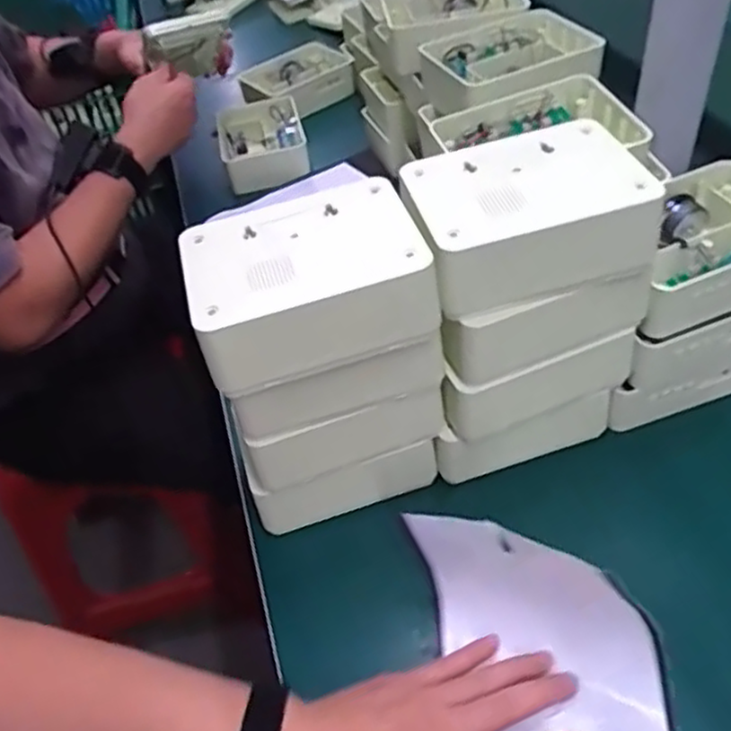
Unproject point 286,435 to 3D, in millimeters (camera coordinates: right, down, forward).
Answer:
(-52, 45, 468)

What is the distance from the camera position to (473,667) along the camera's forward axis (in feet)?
1.483

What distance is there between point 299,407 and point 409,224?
5.21 inches

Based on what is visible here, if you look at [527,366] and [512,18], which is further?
[512,18]

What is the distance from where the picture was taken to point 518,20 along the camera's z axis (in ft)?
2.228

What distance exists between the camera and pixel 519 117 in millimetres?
581

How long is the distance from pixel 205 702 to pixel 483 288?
0.278 meters

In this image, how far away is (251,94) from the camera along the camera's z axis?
99.1cm

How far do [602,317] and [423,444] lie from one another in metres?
0.154

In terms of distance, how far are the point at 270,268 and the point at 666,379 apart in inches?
12.54

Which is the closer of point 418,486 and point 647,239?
point 647,239

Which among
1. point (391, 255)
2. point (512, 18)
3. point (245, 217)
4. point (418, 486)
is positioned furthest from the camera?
point (512, 18)

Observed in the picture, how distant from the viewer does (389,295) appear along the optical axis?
0.398m

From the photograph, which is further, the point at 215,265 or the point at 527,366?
the point at 527,366

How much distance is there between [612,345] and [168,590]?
0.885 m

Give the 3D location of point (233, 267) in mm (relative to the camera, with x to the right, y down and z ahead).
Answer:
(-78, -58, 420)

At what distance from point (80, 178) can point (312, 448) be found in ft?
1.419

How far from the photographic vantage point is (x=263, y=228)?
17.23 inches

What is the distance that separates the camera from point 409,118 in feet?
2.619

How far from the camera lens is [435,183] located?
45.4 centimetres

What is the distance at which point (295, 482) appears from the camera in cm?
50.5

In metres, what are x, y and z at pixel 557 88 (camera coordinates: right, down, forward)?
(0.156, -0.226, 0.579)

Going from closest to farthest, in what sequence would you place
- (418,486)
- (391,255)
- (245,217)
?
(391,255), (245,217), (418,486)
